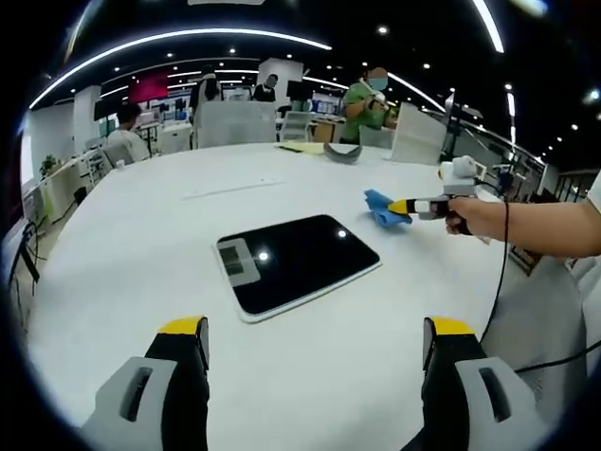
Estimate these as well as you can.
(1) Quick one: the crumpled blue cleaning cloth near (x=380, y=209) nearer the lens than the white round bench near (x=138, y=245)?
Solution: no
(2) Could you check which is nearer to the camera, the spot at (x=185, y=131) or the spot at (x=219, y=230)? Use a full sentence.
Solution: Of the spot at (x=219, y=230) and the spot at (x=185, y=131), the one nearer the lens is the spot at (x=219, y=230).
(3) How far away does the spot at (x=390, y=279) sit from the point where this was shot? Use a full sentence.
Solution: In this image, the depth of the spot at (x=390, y=279) is roughly 27.5 centimeters.
(4) From the camera's point of view, is the spot at (x=164, y=148) more than 80 centimeters away?
Solution: yes
(5) i need the depth for the spot at (x=447, y=234)
Use a full sentence.
Solution: The picture puts the spot at (x=447, y=234) at a depth of 41.3 centimeters.
(6) Which is nearer to us in this shot, the spot at (x=296, y=132) or the spot at (x=363, y=360)? Use a full sentence.
Solution: Of the spot at (x=296, y=132) and the spot at (x=363, y=360), the lower depth value goes to the spot at (x=363, y=360).
